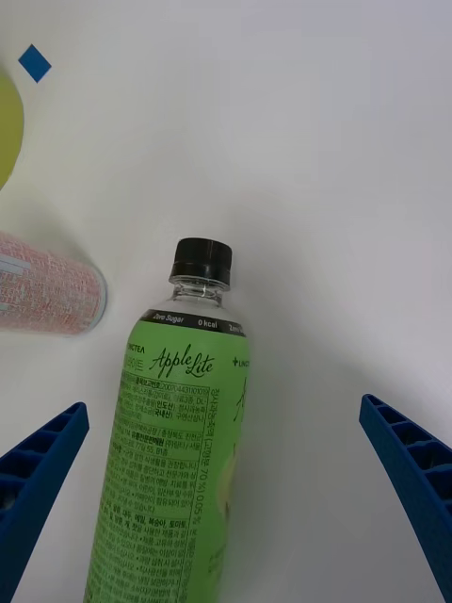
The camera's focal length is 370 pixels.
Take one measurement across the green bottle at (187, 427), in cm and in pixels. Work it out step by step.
True size ~ 6.0 cm
Edge pixels: (115, 415), (239, 436)
Size in pixels = sqrt((239 - 115)**2 + (436 - 415)**2) = 126 px
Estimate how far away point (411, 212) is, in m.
0.200
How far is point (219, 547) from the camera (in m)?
0.168
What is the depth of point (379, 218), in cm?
20.5
